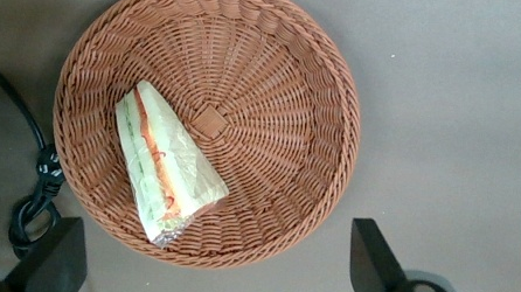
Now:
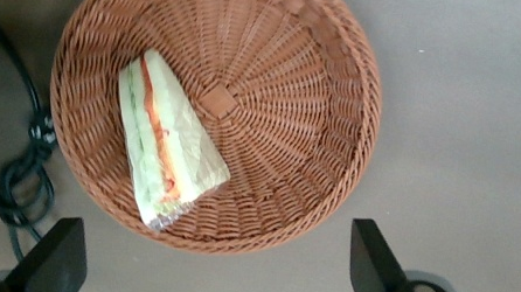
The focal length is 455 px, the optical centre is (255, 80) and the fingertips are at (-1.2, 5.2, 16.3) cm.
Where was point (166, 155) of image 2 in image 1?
[164, 174]
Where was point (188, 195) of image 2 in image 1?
[188, 209]
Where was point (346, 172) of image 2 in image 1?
[335, 175]
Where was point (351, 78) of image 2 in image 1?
[329, 88]
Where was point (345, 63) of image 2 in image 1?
[322, 74]
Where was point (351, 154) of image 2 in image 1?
[337, 158]
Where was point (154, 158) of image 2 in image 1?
[154, 178]
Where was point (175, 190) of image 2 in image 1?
[176, 206]
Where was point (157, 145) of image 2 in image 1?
[155, 166]
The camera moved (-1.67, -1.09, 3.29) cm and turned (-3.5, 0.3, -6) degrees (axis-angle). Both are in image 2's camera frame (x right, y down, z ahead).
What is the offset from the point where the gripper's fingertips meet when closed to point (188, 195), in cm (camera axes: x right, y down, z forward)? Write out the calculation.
In image 1: (188, 209)
Lens distortion: small
With the camera's turn undone = (188, 209) rotated by (3.5, -0.3, 6) degrees = (175, 172)
Shift in y = 172 - 195 = -23 px
Pixels from centre = 172 - 80 = 92 px
Depth = (focal length × move down - pixels from centre × move ahead) / shift = (455 × (-1.09) - 92 × 3.29) / (-23) = (-495.95 - 302.68) / (-23) = -798.63 / (-23) = 34.7 cm
Right of the camera = (x - centre x) × depth / focal length = (188 - 255) × 34.7 / 455 = -5.1 cm
Down from the camera = (y - centre y) × depth / focal length = (195 - 80) × 34.7 / 455 = 8.8 cm
Offset = (right, down, depth) - fingertips = (-5.1, 8.8, 34.7) - (-1.2, 5.2, 16.3) = (-3.9, 3.6, 18.4) cm
Would closing now pinch that exact spot? no
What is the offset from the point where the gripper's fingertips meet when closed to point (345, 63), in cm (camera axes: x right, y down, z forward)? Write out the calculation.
In image 1: (322, 74)
Lens distortion: small
With the camera's turn undone = (322, 74) rotated by (3.5, -0.3, 6) degrees = (321, 53)
Shift in x = 321 - 345 = -24 px
Pixels from centre = 321 - 255 = 66 px
Depth = (focal length × move right - pixels from centre × move ahead) / shift = (455 × (-1.67) - 66 × 3.29) / (-24) = (-759.85 - 217.14) / (-24) = -976.99 / (-24) = 40.7 cm
Right of the camera = (x - centre x) × depth / focal length = (345 - 255) × 40.7 / 455 = 8.1 cm
Down from the camera = (y - centre y) × depth / focal length = (63 - 80) × 40.7 / 455 = -1.5 cm
Offset = (right, down, depth) - fingertips = (8.1, -1.5, 40.7) - (-1.2, 5.2, 16.3) = (9.3, -6.7, 24.4) cm
Would closing now pinch that exact spot? no
